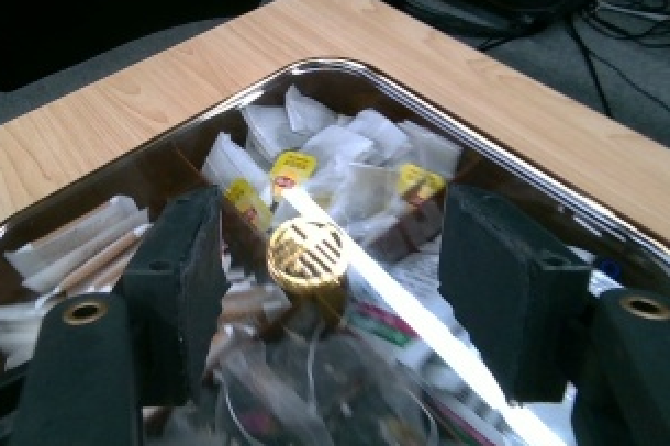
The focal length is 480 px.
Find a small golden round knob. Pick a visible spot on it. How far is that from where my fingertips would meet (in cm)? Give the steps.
Where the fingertips would meet: pixel (329, 214), depth ≈ 11.2 cm
Small golden round knob: pixel (308, 249), depth ≈ 19.1 cm
Forward = object depth - fingertip depth = 19.1 - 11.2 = 7.9 cm
Right of the fingertips ≈ -0.2 cm
Down from the fingertips ≈ 1.9 cm
Total distance = sqrt(forward^2 + right^2 + down^2) = sqrt(7.9^2 + (-0.2)^2 + 1.9^2) = 8.1 cm
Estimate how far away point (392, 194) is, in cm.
24.3
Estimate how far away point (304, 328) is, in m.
0.20
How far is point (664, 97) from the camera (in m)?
1.29
